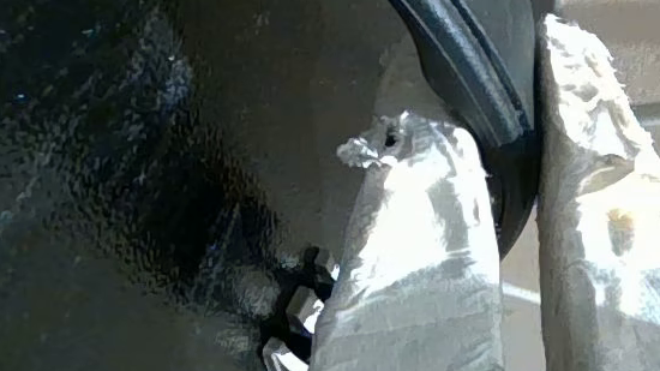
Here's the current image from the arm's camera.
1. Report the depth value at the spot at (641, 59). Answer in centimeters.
30.4
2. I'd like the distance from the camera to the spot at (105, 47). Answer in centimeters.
10.4
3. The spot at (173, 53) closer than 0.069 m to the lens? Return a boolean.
False
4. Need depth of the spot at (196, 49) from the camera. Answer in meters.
0.117
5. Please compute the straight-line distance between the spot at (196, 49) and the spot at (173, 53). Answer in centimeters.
0.5
